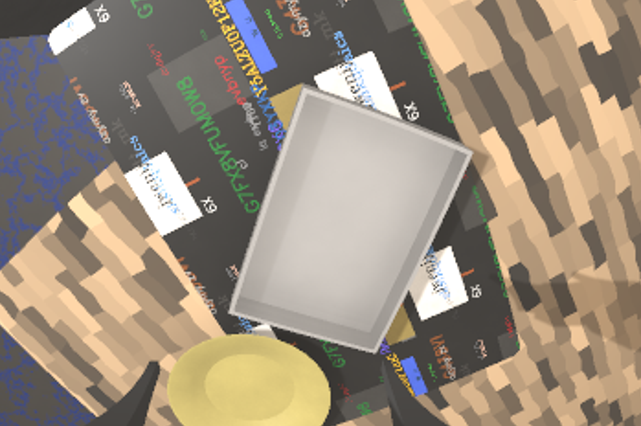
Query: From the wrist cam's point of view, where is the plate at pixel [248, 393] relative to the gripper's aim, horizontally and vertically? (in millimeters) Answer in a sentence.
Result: You'd go 36 millimeters to the left and 231 millimeters down.
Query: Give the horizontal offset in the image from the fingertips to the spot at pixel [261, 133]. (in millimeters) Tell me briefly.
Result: Just about 16 millimeters to the left.
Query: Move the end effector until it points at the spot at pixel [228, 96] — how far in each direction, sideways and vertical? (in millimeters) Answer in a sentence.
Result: Adjust 41 millimeters to the left and 62 millimeters up.
